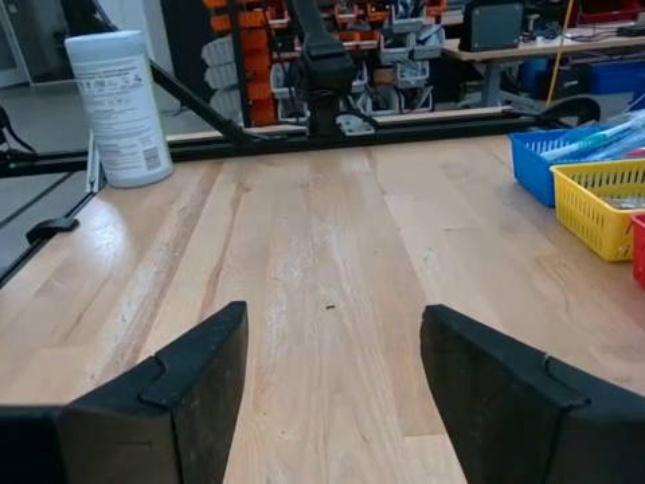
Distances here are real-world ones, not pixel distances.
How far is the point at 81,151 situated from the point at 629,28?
8.524 feet

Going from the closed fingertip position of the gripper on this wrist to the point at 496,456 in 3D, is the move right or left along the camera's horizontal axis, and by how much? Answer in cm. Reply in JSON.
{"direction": "right", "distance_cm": 2.7}

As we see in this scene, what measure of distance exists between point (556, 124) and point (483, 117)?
113 mm

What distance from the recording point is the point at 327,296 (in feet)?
1.25

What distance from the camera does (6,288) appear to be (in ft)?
1.35

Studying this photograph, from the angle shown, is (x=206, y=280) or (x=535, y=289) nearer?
(x=535, y=289)

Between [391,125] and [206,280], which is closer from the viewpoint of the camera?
[206,280]

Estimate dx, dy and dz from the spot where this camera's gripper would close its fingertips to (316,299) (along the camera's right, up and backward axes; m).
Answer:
(-0.008, -0.030, -0.267)

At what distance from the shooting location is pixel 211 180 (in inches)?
25.11

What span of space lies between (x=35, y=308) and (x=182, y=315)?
0.15 m

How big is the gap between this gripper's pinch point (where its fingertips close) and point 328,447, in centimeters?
17.5

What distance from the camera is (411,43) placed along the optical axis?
2086mm

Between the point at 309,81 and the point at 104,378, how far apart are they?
1.750 ft

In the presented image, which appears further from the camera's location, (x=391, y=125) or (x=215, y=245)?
(x=391, y=125)

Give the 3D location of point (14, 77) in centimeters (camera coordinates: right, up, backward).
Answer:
(-331.8, 177.3, -441.0)

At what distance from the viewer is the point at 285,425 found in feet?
0.87

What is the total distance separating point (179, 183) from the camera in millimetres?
635

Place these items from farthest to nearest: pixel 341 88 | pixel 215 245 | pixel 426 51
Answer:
1. pixel 426 51
2. pixel 341 88
3. pixel 215 245

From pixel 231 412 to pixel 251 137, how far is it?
2.229 feet

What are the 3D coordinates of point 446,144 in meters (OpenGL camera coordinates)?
(0.196, 0.154, -0.706)

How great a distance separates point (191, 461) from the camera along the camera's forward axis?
2.52 inches

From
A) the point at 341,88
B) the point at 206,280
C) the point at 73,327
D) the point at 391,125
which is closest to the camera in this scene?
the point at 73,327

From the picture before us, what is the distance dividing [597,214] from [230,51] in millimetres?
2543

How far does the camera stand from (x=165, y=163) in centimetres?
65.5

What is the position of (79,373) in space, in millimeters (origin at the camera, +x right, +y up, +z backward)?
(-181, -98, -310)

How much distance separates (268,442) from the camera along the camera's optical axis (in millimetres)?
257

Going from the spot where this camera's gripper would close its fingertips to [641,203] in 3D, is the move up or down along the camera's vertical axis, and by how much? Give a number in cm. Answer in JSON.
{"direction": "up", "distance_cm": 5.7}
